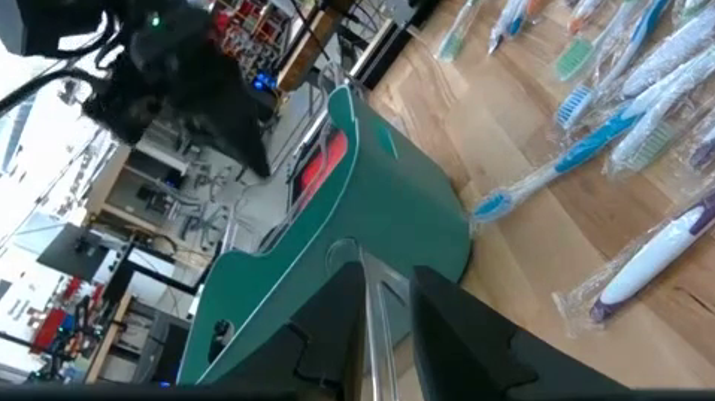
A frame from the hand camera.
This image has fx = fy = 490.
Distance from the claw tips to the green toothbrush at (576, 55) is estimated at 31 centimeters.
The lateral correction needed for the blue-accented toothbrush at (709, 24) is to the right.
The forward offset of the blue-accented toothbrush at (709, 24) from the gripper's fingertips along the tool axis is 18 centimeters.
